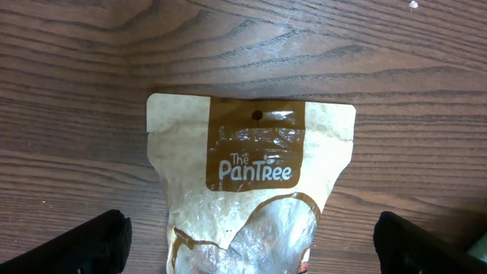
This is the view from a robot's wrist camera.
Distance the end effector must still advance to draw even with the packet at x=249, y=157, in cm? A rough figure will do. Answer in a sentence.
The along-axis distance from the fingertips to the packet at x=249, y=157 works out to 8 centimetres.
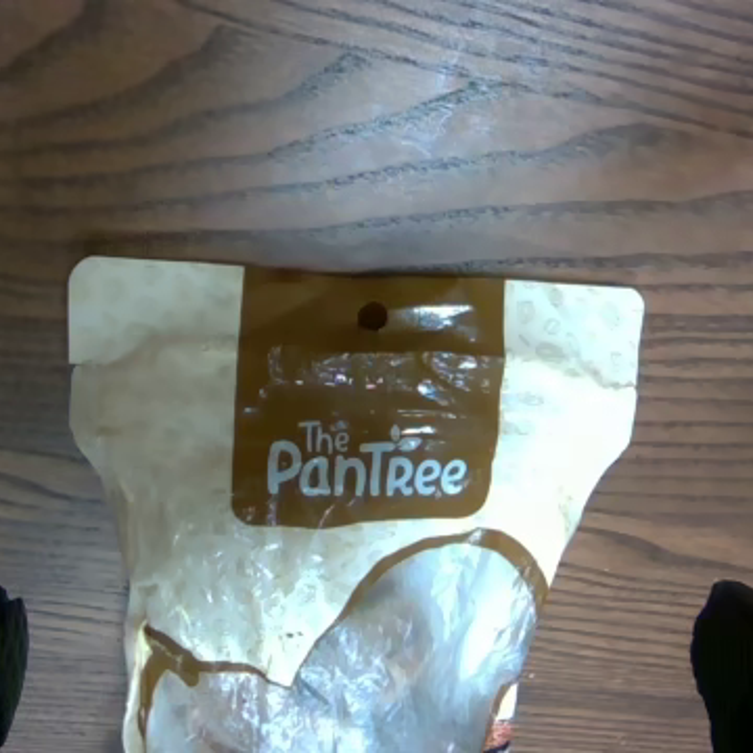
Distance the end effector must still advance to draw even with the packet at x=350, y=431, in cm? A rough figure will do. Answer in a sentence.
The along-axis distance from the fingertips to the packet at x=350, y=431 works out to 8 centimetres.
